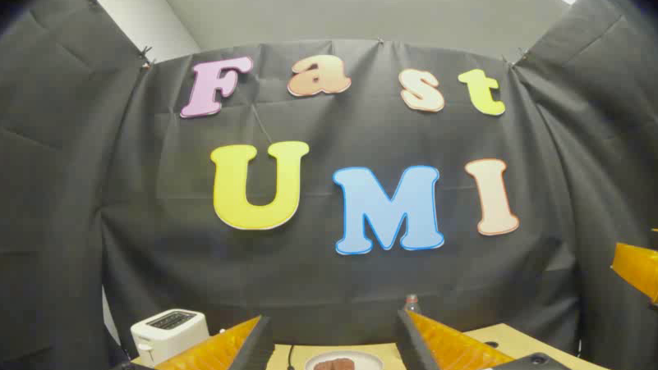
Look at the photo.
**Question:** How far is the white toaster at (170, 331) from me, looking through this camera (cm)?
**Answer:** 44.1

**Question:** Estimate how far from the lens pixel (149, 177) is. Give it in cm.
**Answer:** 85.4

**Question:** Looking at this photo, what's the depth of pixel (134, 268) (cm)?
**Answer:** 74.4

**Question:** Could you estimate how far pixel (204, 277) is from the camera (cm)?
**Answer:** 77.0

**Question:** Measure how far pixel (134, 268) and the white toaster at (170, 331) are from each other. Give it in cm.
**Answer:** 47.4

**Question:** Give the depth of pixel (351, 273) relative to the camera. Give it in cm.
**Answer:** 79.5

